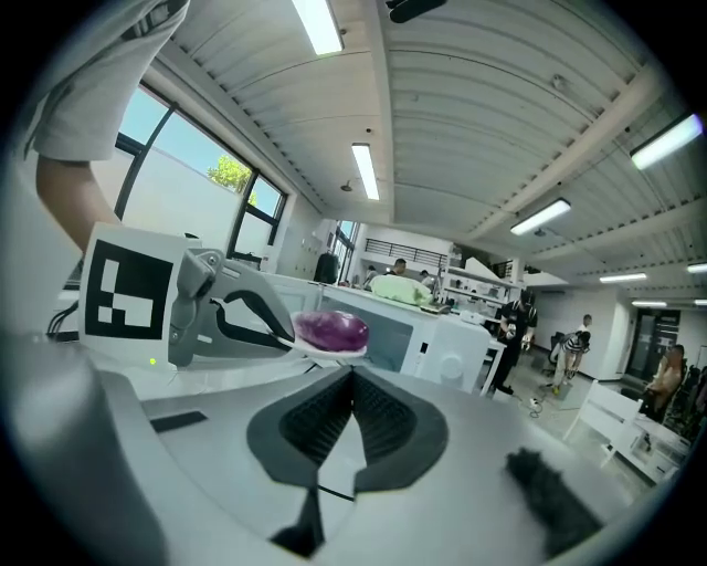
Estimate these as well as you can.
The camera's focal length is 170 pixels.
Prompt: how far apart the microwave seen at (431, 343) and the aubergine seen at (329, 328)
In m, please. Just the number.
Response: 0.198

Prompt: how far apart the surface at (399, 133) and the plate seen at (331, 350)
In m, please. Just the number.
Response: 2.236

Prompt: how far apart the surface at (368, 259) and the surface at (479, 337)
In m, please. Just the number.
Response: 4.060

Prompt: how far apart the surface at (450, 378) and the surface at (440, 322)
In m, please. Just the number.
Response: 0.096

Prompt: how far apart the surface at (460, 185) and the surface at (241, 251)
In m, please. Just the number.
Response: 3.640

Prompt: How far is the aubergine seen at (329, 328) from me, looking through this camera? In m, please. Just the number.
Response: 0.173

